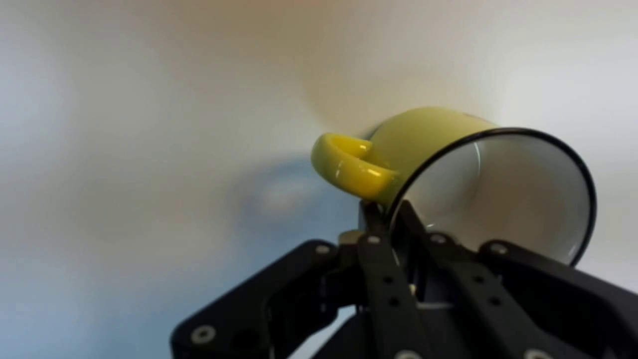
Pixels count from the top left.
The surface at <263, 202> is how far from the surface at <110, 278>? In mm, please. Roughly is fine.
125
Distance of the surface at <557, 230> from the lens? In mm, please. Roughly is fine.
185
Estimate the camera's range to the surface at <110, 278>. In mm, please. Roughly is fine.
259
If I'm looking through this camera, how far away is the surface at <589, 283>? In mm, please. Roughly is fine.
103
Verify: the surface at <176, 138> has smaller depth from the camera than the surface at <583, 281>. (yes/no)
No.
